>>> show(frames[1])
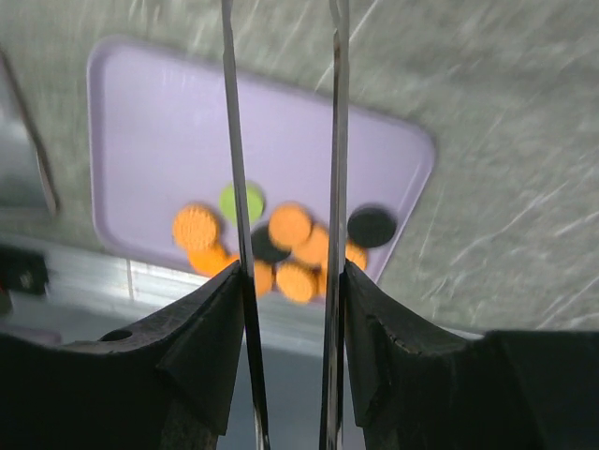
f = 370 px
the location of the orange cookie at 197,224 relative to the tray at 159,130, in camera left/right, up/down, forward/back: 26 mm to the right, 87 mm down and 31 mm forward
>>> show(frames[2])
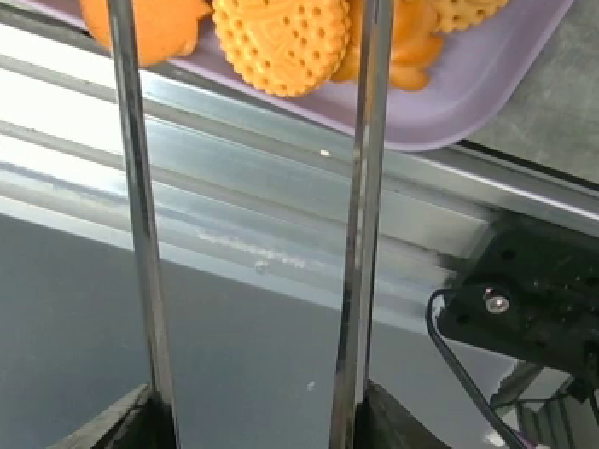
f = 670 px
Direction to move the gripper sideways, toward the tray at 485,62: right.
